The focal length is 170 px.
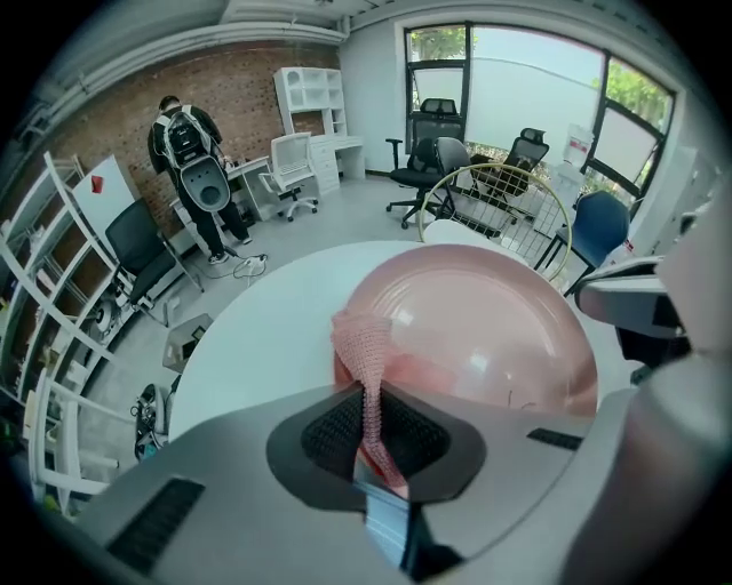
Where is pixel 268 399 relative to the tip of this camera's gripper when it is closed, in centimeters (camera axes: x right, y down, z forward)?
(-10.9, 5.2, 3.5)

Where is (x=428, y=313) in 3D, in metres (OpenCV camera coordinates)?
(0.067, 0.021, 0.185)

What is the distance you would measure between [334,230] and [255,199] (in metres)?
1.169

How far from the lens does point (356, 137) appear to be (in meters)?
2.035

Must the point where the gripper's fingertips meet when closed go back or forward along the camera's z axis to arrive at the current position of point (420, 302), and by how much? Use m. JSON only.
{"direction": "forward", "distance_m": 0.079}

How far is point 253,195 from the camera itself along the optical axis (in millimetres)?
1652

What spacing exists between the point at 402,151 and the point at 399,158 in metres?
0.112

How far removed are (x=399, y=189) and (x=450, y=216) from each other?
1680 mm

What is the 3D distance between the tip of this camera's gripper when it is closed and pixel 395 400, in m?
0.025

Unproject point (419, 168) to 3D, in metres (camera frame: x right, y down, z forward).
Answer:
(0.504, -1.252, 1.447)

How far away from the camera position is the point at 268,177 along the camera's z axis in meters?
1.427

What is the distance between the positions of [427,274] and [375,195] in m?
2.209

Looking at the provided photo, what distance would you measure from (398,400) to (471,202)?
4.118ft

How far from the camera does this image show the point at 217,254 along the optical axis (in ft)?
4.434

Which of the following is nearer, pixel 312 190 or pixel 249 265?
pixel 249 265

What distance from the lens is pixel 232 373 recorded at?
160 mm

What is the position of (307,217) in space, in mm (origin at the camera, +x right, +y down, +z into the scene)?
(-675, -859, 1764)

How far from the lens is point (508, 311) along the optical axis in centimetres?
16.8

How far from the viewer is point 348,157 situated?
241.1cm

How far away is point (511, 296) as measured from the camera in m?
0.173

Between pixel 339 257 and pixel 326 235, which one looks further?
pixel 326 235

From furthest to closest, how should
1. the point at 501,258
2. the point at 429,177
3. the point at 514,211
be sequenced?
the point at 514,211 > the point at 429,177 > the point at 501,258

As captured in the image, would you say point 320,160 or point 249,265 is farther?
point 320,160

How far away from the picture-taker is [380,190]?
2.165 metres

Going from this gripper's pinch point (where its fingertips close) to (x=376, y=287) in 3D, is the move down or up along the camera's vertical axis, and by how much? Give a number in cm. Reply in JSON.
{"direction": "up", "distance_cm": 6.1}

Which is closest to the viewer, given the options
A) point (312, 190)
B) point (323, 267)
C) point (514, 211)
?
point (323, 267)

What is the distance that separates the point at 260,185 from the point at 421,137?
1.844m
